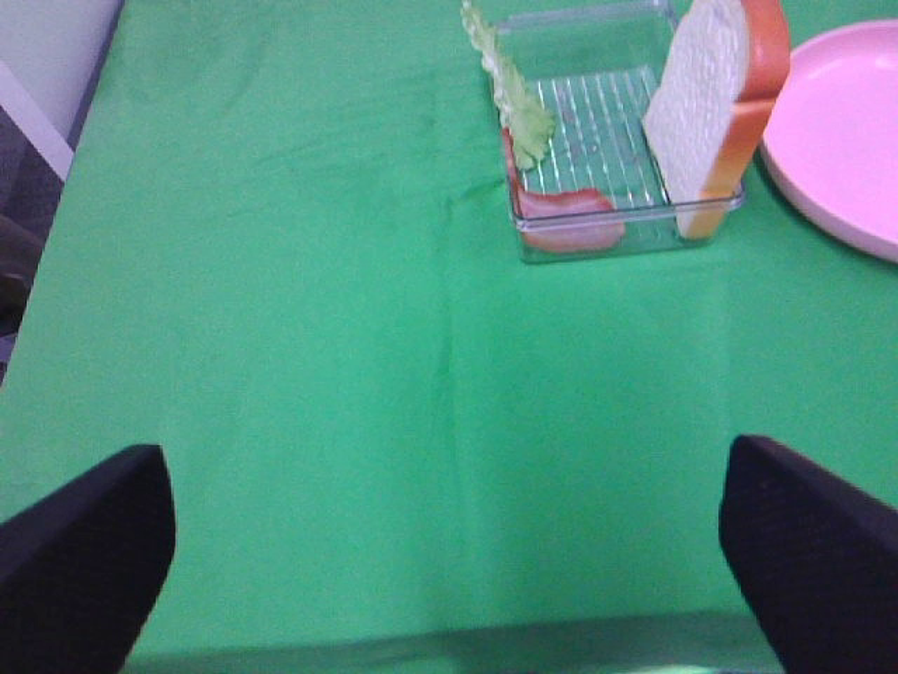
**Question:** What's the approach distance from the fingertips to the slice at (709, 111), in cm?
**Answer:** Looks like 29 cm.

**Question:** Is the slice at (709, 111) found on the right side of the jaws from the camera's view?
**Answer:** Yes.

